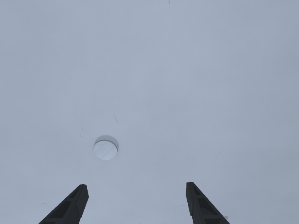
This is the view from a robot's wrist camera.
tool tip to the coin located at (105, 149) ... 78 millimetres.
